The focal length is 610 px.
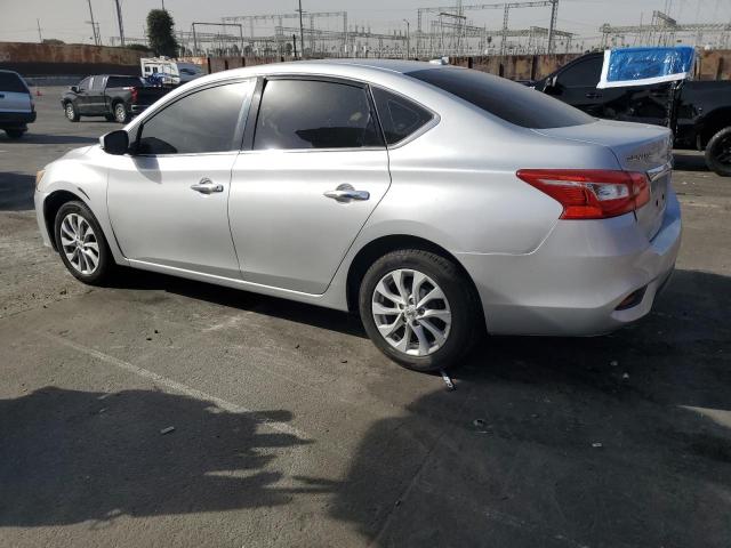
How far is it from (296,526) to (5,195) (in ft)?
27.8

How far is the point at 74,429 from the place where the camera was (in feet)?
9.80

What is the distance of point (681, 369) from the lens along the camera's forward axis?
3492mm

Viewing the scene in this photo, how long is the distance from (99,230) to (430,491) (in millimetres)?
3442

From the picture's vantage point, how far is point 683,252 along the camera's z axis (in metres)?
5.72

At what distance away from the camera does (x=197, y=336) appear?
13.4 ft

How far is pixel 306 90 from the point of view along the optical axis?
12.2 ft

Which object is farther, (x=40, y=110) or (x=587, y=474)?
(x=40, y=110)

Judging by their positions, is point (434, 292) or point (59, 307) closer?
point (434, 292)

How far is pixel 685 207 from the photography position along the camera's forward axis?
761 cm

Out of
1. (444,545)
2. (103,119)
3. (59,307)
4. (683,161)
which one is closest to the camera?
(444,545)

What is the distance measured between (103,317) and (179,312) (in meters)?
0.53

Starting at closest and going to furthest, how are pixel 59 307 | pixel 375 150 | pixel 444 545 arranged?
pixel 444 545 → pixel 375 150 → pixel 59 307

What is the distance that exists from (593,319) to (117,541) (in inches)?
91.1

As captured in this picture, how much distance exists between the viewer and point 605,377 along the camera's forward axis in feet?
11.2

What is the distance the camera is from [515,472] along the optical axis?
2.61 meters

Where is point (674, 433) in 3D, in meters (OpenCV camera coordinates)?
(1.46, 0.75, 2.88)

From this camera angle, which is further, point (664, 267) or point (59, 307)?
point (59, 307)

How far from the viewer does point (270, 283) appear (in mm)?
3939

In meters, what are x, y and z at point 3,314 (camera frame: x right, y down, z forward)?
(-2.67, 0.30, 4.48)

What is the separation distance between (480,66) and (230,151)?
2429 cm

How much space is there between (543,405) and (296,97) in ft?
7.55

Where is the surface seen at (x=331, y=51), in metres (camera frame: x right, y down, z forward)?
(-4.15, -27.34, 74.81)
